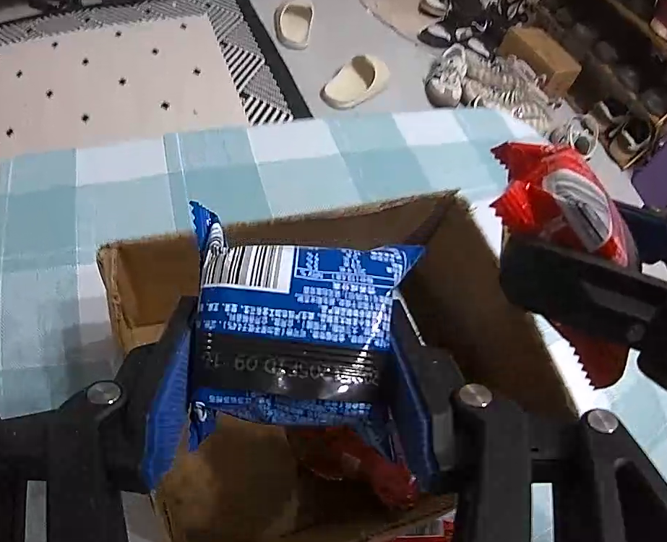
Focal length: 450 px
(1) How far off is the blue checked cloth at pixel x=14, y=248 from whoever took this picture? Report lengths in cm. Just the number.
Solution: 29.5
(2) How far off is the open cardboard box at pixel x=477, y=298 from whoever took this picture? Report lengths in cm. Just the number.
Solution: 26.6
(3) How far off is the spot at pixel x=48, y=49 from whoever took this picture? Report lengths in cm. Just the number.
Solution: 111.7
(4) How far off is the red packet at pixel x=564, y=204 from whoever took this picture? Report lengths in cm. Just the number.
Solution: 12.2
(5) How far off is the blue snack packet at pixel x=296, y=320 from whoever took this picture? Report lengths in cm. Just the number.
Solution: 10.2
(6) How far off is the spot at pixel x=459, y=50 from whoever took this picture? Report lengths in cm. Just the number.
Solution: 151.2
